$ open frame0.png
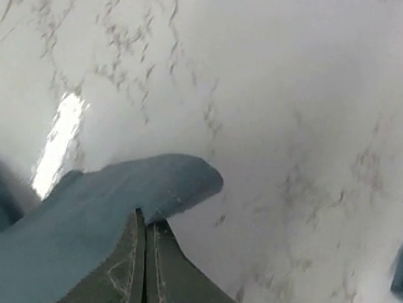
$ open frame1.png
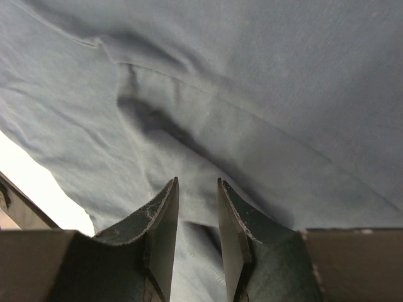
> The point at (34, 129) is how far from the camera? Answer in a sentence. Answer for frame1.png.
The range from the camera to the point at (34, 129) is 0.278 metres.
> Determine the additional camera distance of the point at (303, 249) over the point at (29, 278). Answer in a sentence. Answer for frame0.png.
The distance from the camera to the point at (303, 249) exceeds that to the point at (29, 278) by 0.062 metres.
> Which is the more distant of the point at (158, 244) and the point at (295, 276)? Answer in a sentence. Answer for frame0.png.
Of the point at (158, 244) and the point at (295, 276), the one with the larger depth is the point at (295, 276).
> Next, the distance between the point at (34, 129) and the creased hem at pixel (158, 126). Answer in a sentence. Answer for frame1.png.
Measured in 3D, the distance from the point at (34, 129) to the creased hem at pixel (158, 126) is 0.193 metres.
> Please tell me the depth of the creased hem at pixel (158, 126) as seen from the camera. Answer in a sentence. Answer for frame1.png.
Measured from the camera, the creased hem at pixel (158, 126) is 0.171 metres away.
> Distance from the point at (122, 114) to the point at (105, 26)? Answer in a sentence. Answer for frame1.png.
The distance separating the point at (105, 26) and the point at (122, 114) is roughly 0.062 metres.
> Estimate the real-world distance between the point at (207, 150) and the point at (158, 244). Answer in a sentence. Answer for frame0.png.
The estimated distance from the point at (158, 244) to the point at (207, 150) is 0.223 metres.
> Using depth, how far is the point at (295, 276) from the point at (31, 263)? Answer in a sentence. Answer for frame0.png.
A straight line from the point at (295, 276) to the point at (31, 263) would be 0.176 metres long.
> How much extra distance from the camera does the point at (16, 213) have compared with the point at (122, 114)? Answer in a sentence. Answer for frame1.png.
The depth gap between the point at (122, 114) and the farther point at (16, 213) is 0.327 metres.
